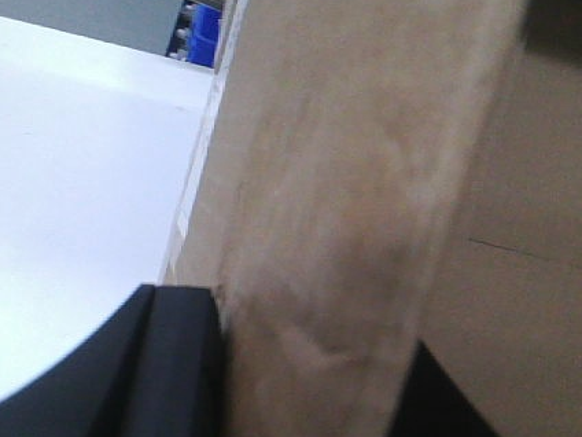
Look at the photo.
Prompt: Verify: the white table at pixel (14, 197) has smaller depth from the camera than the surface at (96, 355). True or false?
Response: false

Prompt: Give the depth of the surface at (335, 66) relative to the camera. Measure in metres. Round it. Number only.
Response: 0.10

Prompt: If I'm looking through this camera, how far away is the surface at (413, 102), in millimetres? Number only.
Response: 71

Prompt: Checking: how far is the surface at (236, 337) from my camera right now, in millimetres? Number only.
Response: 103

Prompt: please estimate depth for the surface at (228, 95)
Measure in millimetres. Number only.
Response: 228

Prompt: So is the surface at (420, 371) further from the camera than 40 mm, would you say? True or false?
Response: true

